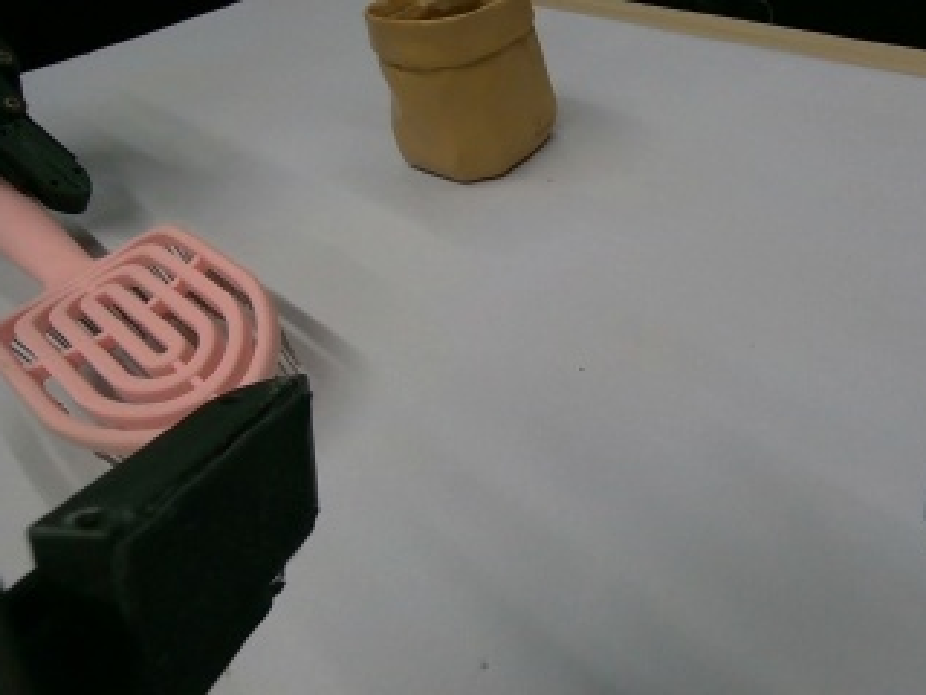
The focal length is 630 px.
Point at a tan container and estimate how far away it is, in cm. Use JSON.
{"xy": [458, 47], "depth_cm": 26.4}
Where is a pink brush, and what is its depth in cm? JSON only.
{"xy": [146, 331], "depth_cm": 20.7}
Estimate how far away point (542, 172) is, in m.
0.314
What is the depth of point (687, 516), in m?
0.177
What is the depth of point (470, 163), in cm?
30.2
